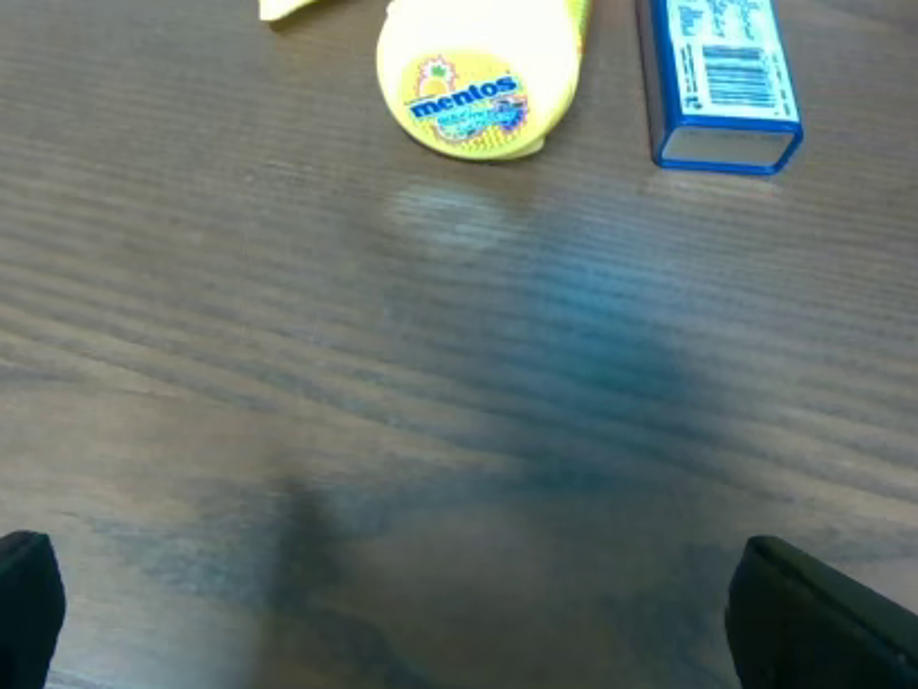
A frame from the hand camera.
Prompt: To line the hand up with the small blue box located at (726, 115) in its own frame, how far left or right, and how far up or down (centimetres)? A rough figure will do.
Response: You'd move 10 cm right and 3 cm up.

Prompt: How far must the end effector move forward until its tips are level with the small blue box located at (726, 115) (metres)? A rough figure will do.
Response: Around 0.14 m forward.

